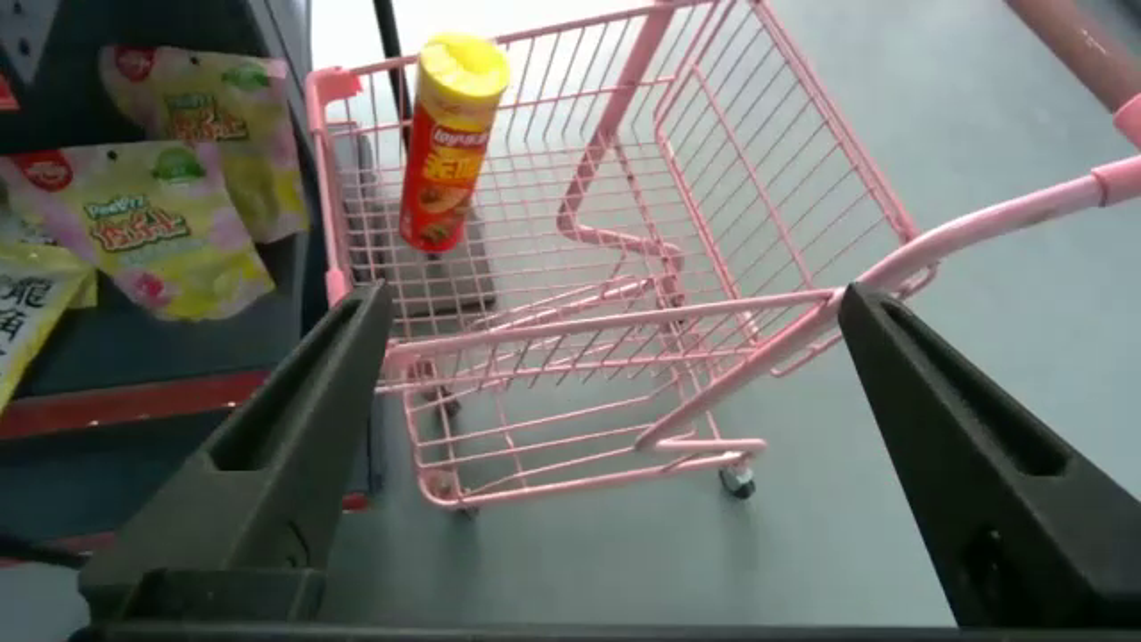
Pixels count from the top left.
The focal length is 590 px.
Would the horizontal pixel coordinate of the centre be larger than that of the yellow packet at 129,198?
Yes.
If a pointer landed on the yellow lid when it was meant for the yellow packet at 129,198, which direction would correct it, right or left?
Left.
